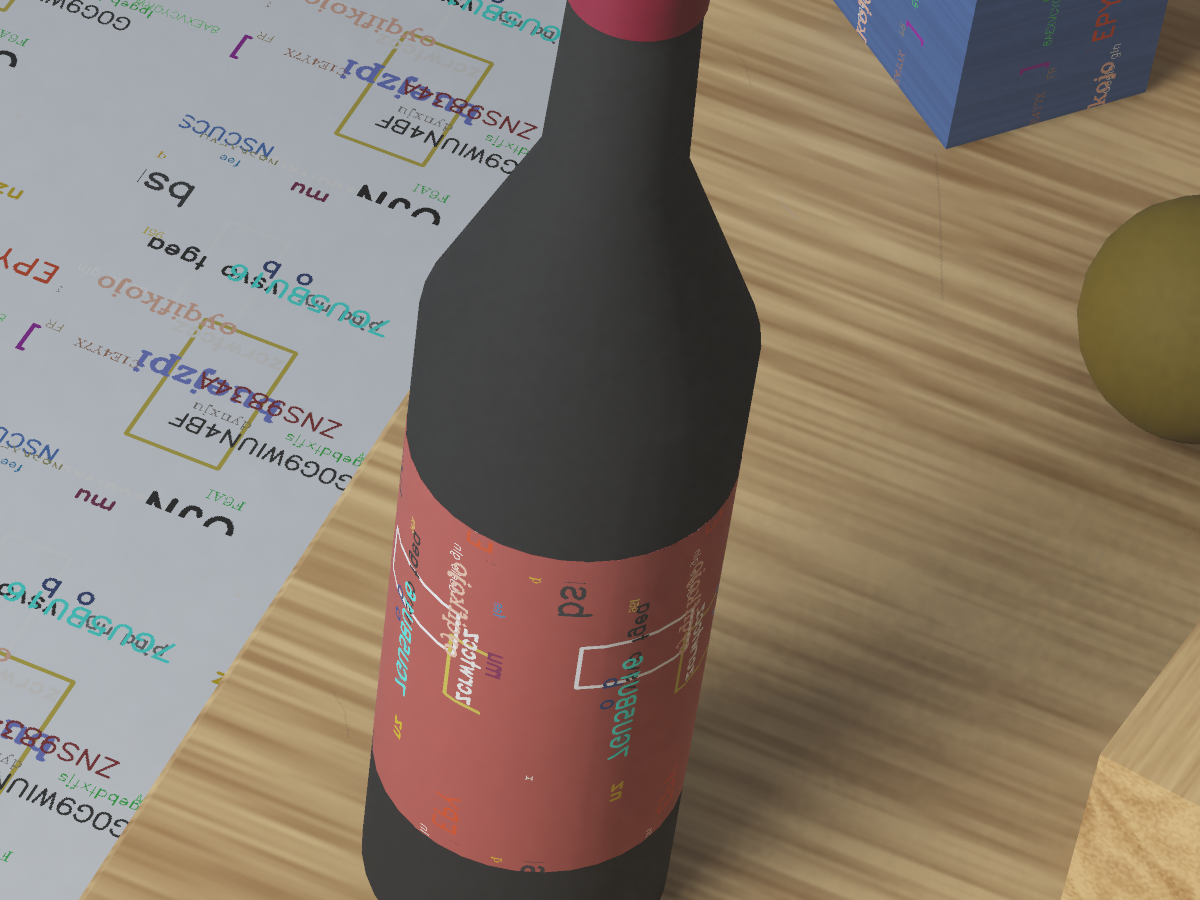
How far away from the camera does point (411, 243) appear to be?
90.46 inches

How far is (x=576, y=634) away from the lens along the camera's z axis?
1138 millimetres

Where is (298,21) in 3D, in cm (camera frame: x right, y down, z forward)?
(-14.2, -20.2, 239.2)

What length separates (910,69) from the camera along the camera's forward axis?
1450mm

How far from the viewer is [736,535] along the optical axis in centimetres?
133.5

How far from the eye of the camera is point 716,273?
1.096 meters

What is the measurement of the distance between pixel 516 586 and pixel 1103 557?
26.2 cm

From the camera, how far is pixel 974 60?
4.662 ft

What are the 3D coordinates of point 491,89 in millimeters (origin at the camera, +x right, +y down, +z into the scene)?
(-51, -168, 2373)

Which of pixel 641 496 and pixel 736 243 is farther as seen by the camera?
pixel 736 243

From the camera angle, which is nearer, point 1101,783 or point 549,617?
point 549,617

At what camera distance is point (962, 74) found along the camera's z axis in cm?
142.3

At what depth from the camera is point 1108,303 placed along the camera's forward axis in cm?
134.1

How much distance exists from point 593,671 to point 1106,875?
0.547ft

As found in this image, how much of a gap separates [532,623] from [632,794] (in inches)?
2.84

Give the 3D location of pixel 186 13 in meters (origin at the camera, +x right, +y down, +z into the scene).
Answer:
(-0.194, -0.205, 2.387)

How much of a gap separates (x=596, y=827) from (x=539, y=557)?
0.098 metres

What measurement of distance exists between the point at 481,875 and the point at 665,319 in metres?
0.179

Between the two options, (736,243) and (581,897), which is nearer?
(581,897)

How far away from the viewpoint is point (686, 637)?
3.807ft

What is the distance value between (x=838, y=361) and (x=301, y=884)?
9.31 inches

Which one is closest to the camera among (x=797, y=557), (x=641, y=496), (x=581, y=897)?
(x=641, y=496)

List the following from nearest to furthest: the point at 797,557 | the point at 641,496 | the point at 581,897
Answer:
the point at 641,496
the point at 581,897
the point at 797,557
